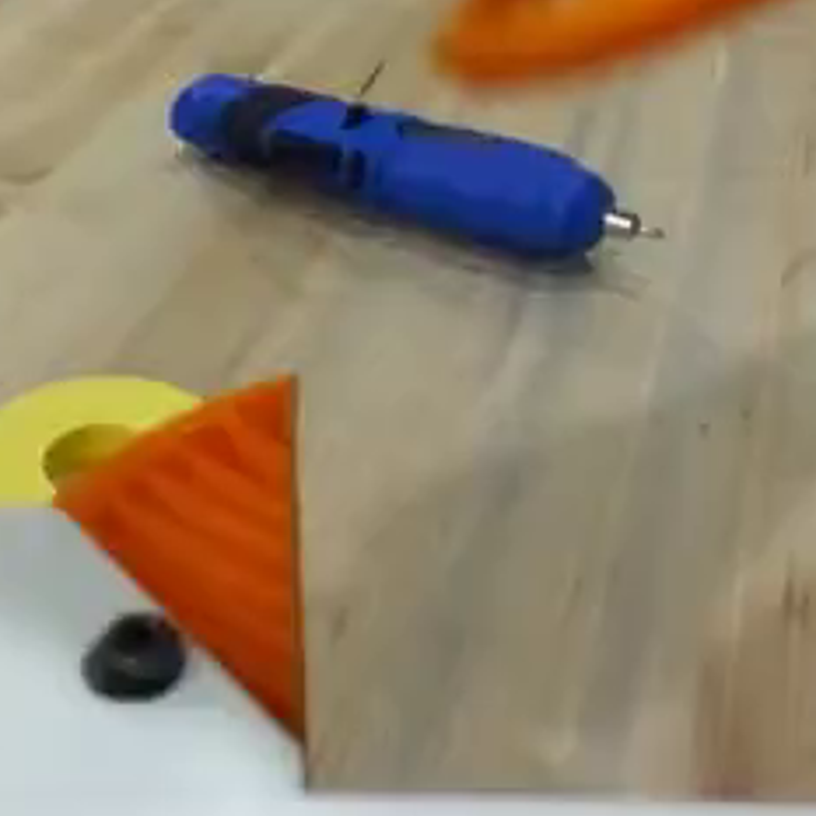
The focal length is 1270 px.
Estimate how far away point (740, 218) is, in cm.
58.4
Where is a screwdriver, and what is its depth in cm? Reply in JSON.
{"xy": [488, 187], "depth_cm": 52.6}
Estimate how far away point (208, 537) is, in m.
0.158
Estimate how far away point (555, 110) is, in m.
0.670
